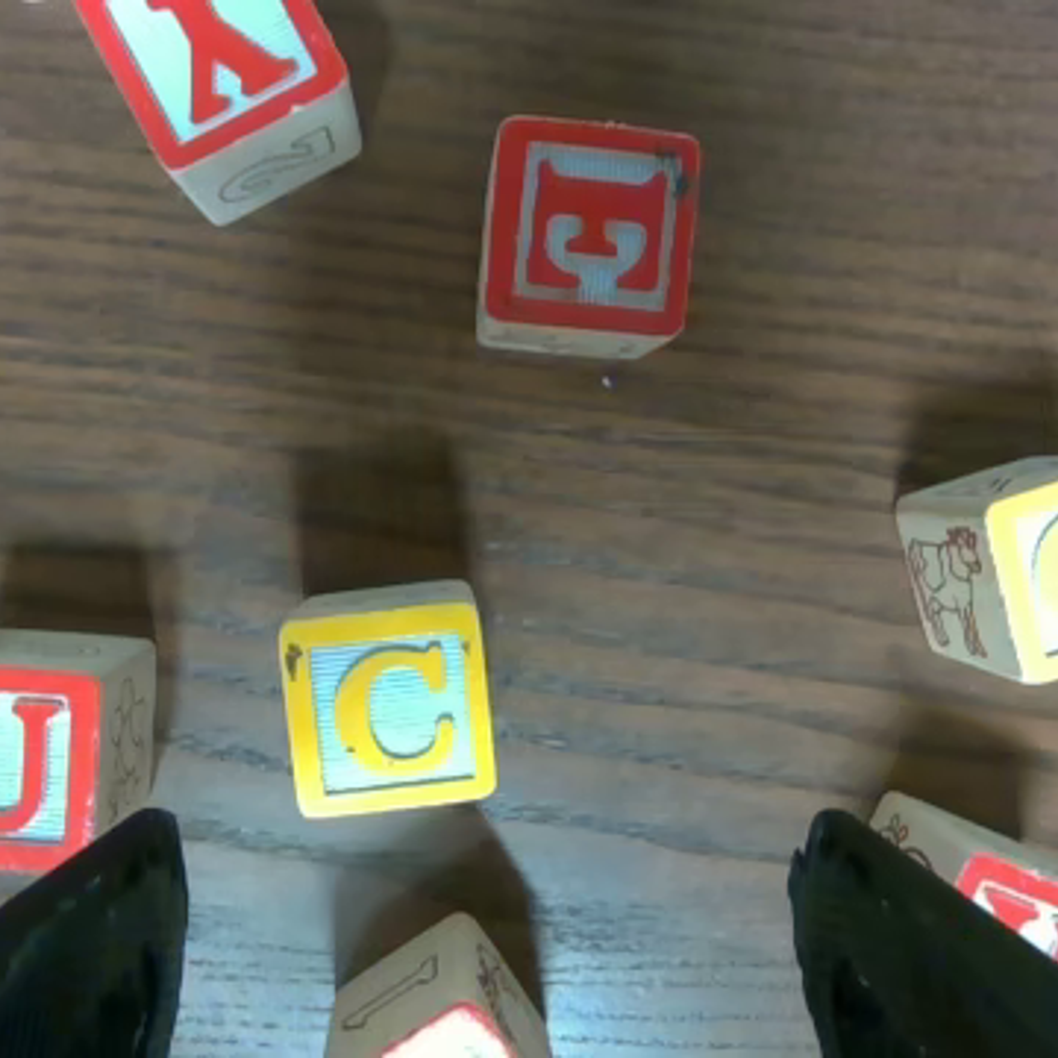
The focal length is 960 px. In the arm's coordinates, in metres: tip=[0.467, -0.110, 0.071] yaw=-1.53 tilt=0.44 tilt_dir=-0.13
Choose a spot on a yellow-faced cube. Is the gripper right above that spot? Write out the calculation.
Yellow-faced cube: pixel (380, 648)
Where the gripper would land: (452, 751)
Gap right in the picture ≈ -0.011 m
Gap up in the picture ≈ 0.015 m
Picture right, in the arm's axes = (cos(yaw), sin(yaw)) = (cos(-1.53), sin(-1.53)) = (0.041, -0.999)
Picture up, in the arm's axes = (-sin(yaw), cos(yaw)) = (0.999, 0.041)
Move = gap right * picture right + gap up * picture up = -0.011 * (0.041, -0.999) + 0.015 * (0.999, 0.041) = (0.015, 0.012) m
Target = tip + move = (0.467, -0.110) + (0.015, 0.012) = (0.482, -0.098) m
Distance to move = sqrt(0.015^2 + 0.012^2) = 0.019 m
Lined up (within 0.02 m)? 0.019 < 0.02, so yes
